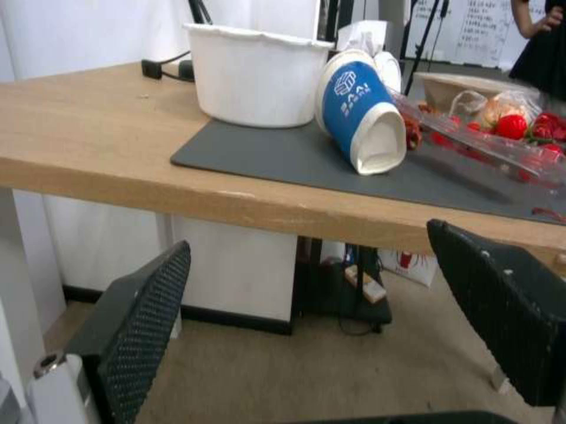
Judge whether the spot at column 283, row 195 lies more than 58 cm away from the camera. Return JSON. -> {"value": false}
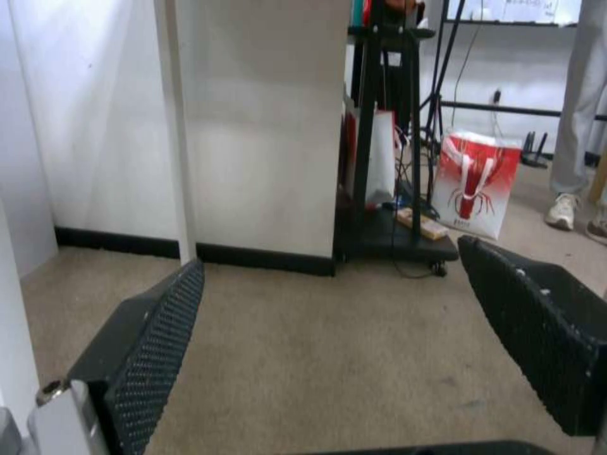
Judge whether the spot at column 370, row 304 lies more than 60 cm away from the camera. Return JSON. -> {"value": true}
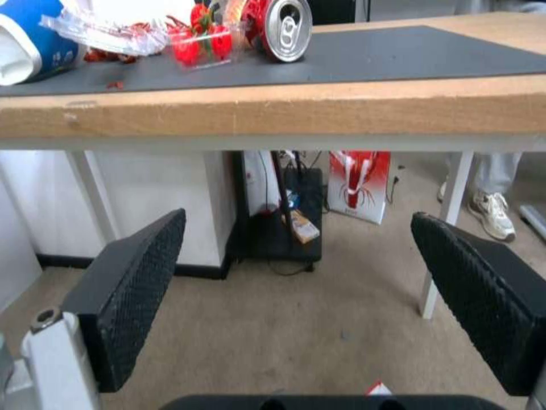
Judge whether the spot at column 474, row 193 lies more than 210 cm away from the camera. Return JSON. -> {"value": false}
